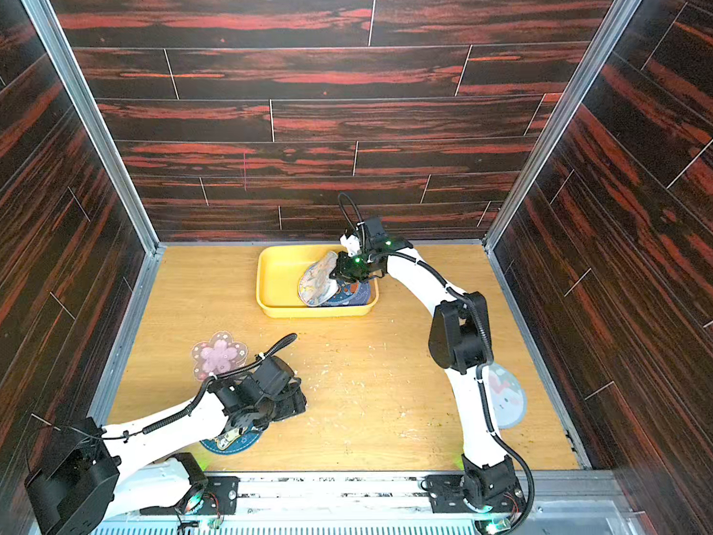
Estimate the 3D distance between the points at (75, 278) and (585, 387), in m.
1.25
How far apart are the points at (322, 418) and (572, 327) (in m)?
0.66
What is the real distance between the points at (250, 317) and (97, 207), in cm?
50.9
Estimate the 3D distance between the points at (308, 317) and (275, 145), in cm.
48.8
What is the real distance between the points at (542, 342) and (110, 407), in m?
1.17
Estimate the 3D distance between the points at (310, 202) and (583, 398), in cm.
88.2
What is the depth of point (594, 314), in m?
0.81
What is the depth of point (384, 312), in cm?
108.8
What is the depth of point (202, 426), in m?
0.53
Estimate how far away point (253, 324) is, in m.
1.02
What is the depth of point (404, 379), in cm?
92.4
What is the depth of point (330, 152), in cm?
97.3
